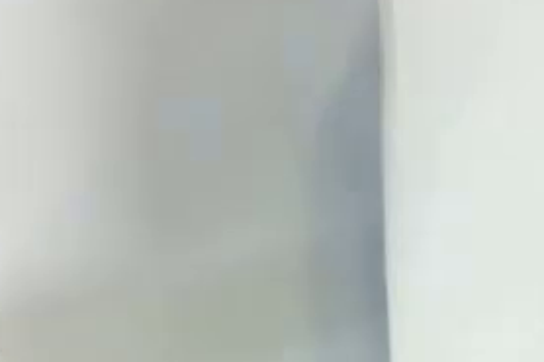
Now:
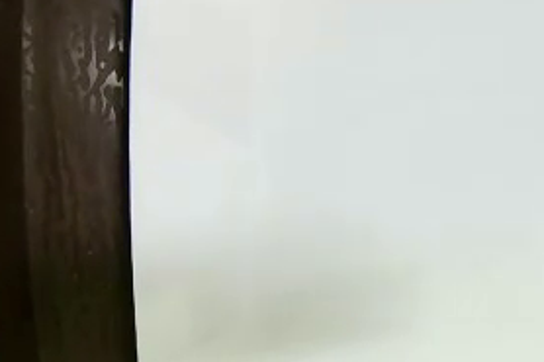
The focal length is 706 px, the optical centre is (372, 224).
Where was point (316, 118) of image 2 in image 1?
[133, 101]
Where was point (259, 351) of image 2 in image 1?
[113, 347]
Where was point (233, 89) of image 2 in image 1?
[42, 82]
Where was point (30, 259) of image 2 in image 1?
out of view
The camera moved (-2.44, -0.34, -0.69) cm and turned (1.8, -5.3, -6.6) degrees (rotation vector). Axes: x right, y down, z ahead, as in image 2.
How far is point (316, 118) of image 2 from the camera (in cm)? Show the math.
Same point in image 1: (133, 101)
Lens distortion: too large to triangulate
Estimated depth: about 17.0 cm
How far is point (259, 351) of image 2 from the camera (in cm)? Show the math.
Same point in image 1: (113, 347)
Lens distortion: too large to triangulate
Estimated depth: about 18.4 cm
